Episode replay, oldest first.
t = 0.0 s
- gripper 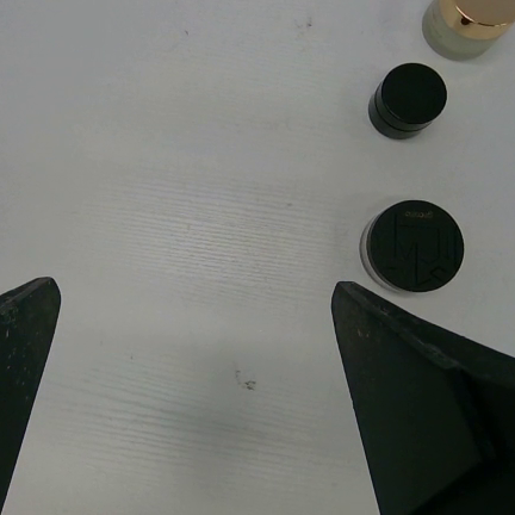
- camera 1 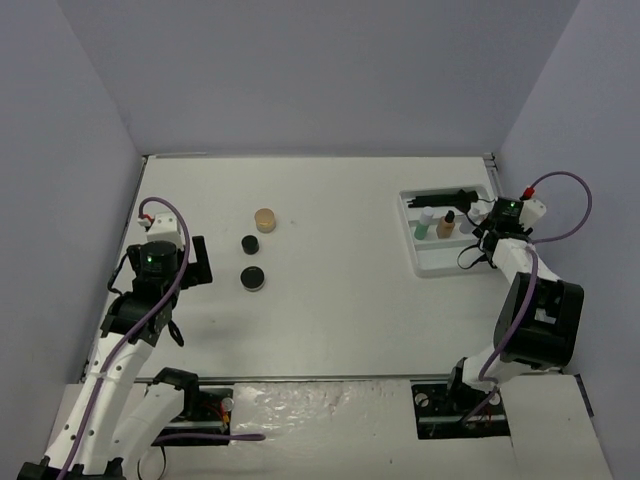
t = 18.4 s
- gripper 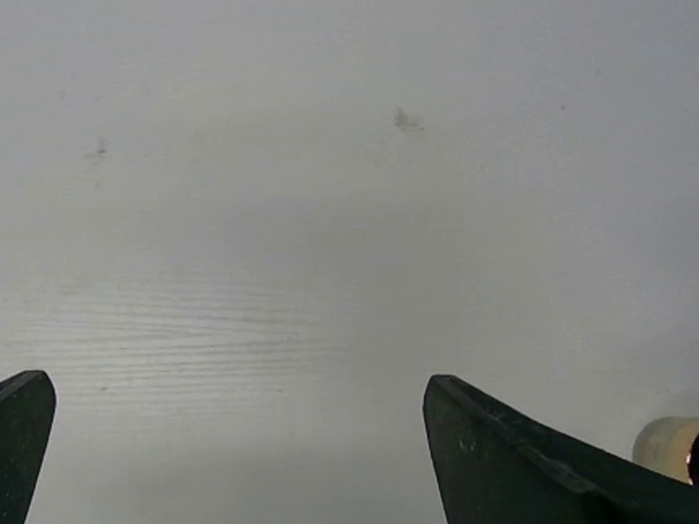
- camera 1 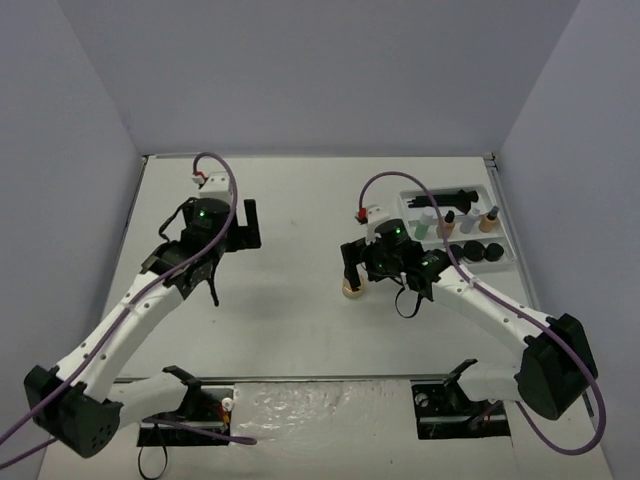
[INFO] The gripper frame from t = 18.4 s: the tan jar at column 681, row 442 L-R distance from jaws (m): 0.24 right
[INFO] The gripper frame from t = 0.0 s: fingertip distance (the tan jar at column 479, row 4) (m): 0.30
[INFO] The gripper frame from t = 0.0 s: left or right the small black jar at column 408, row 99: right
